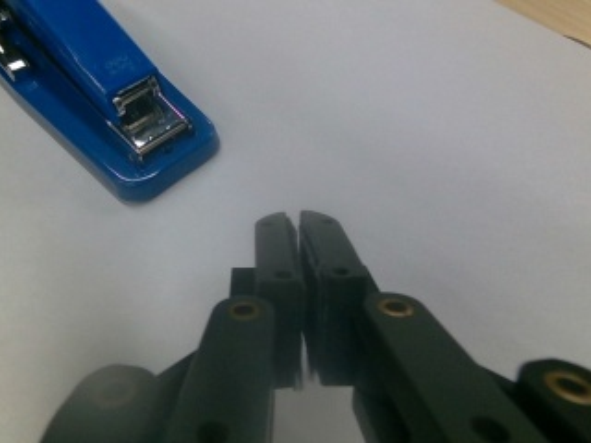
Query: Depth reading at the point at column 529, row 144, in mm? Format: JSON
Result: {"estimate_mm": 183}
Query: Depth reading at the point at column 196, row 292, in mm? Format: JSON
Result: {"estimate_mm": 136}
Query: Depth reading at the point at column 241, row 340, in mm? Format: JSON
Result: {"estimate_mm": 61}
